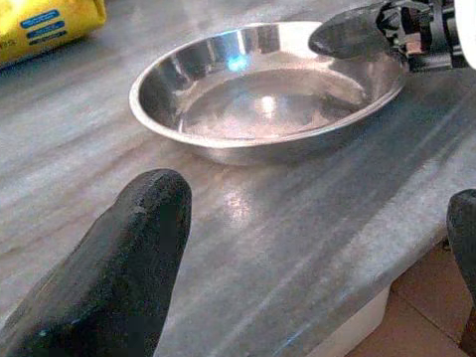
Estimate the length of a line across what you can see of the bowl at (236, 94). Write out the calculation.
Actual size ≈ 14.4 cm
Endpoints: (130, 102), (403, 84)
Size in pixels = √((403 - 130)² + (102 - 84)²) = 274 px
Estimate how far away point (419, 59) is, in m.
0.22
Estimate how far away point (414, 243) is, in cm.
15.7
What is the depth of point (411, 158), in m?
0.20
